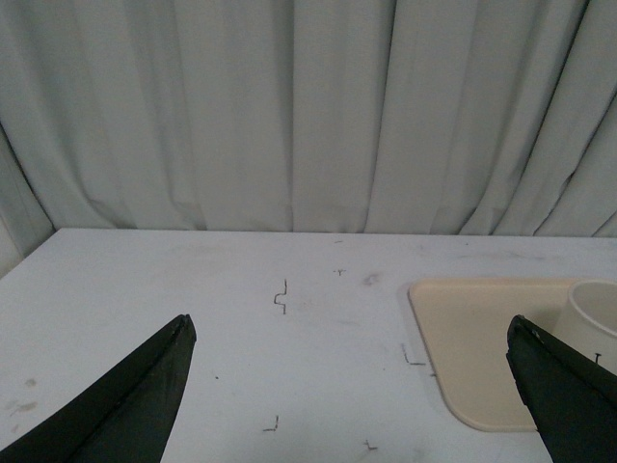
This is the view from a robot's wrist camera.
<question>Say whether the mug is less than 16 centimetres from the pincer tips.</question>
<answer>No.</answer>
